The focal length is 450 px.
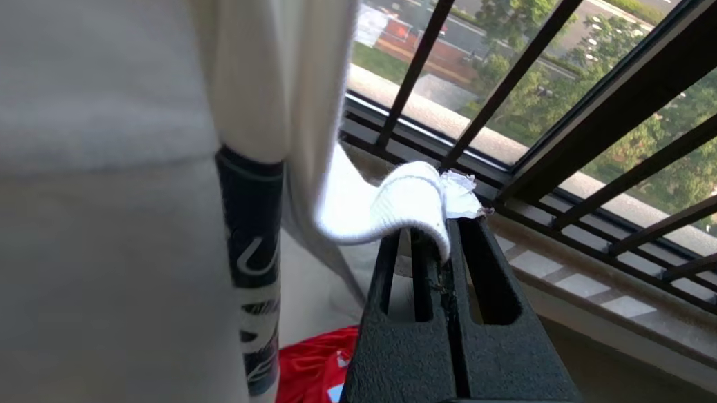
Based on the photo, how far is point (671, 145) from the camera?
0.544 m

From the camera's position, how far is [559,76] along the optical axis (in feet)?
1.776

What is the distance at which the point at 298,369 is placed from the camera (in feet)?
2.060

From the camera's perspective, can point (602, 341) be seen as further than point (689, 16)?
Yes

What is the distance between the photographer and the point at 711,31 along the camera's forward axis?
413mm

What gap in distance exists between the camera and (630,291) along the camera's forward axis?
75.6 cm

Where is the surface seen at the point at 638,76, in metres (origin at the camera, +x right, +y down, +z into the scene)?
(0.319, -0.142, 0.479)

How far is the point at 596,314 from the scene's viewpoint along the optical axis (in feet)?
2.528

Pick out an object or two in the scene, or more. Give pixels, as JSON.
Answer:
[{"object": "garment", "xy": [74, 160]}]

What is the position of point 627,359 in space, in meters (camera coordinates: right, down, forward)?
(0.561, 0.331, 0.876)

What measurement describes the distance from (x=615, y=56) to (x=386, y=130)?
0.312 meters

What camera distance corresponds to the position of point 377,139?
68.9 centimetres

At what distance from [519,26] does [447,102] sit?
0.539 ft

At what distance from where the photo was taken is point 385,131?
658 millimetres

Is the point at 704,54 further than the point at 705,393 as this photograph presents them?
No

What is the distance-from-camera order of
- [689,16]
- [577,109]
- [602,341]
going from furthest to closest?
[602,341]
[577,109]
[689,16]

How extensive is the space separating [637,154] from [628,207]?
0.142 m
